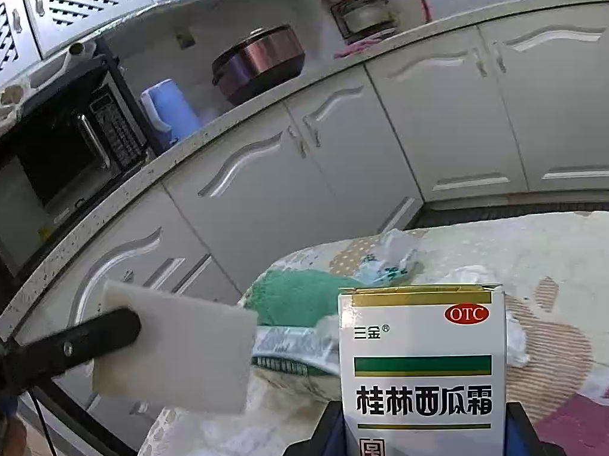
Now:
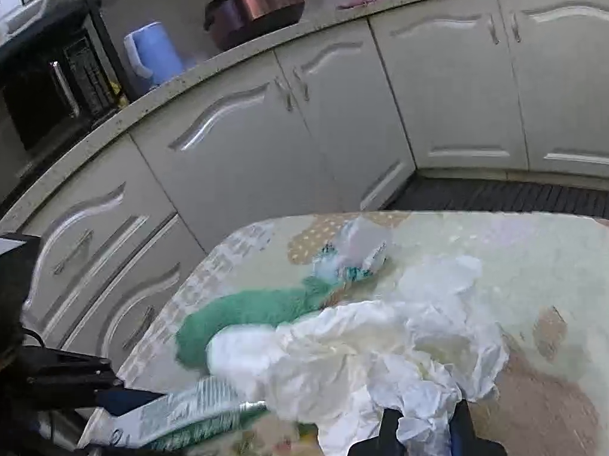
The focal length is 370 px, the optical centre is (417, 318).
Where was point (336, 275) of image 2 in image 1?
[379, 275]
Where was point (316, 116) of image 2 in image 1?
[328, 160]
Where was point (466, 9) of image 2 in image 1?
[453, 47]
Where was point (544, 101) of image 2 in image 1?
[535, 125]
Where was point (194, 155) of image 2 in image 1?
[221, 201]
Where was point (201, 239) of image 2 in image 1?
[234, 279]
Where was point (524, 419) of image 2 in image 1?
[536, 350]
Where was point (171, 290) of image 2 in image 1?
hidden
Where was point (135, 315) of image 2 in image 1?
hidden
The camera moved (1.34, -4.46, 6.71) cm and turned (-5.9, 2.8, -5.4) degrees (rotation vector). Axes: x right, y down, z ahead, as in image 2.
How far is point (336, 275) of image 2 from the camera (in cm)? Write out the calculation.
Match in image 1: (379, 275)
Lens distortion: small
With the camera's turn undone = (379, 275) rotated by (5.9, -2.8, 5.4) degrees = (366, 231)
Parallax in y = 231 - 275 = -44 px
Pixels from centre = 231 - 318 = -87 px
Depth = (focal length * move down - pixels from centre * move ahead) / parallax = (370 * (-4.46) - (-87) * 6.71) / (-44) = (-1650.2 - (-583.77)) / (-44) = -1066.43 / (-44) = 24.2 cm
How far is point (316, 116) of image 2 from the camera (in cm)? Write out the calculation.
Match in image 1: (328, 160)
Lens distortion: too large to triangulate
Estimated depth ~ 90.5 cm
